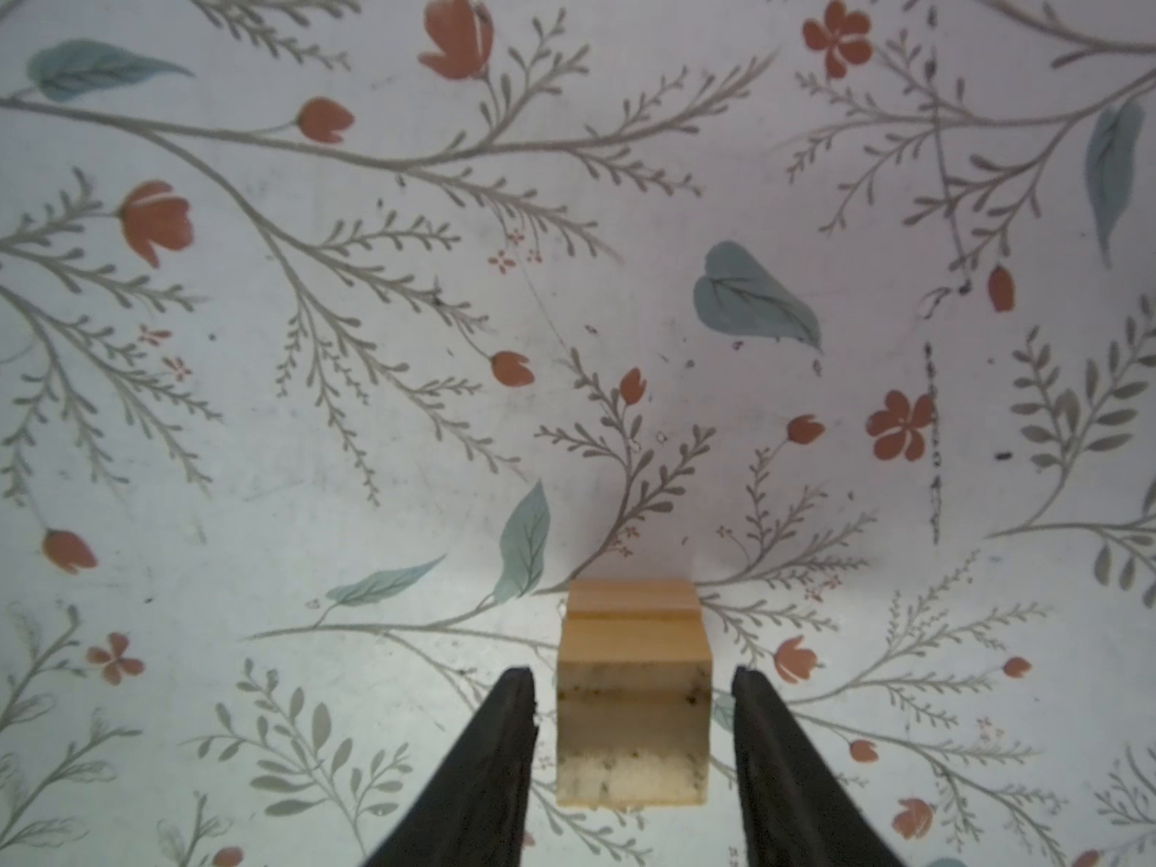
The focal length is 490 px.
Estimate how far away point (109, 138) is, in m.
0.102
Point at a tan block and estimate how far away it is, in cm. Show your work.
Location: (632, 751)
Endpoints: (555, 694), (712, 694)
Apparent size = 712 - 555 = 157 px
Real size ≈ 2.9 cm
Depth = focal length * real size / apparent size = 490 * 2.9 / 157 = 9.1 cm
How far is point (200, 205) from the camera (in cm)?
10.4
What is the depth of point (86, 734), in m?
0.119
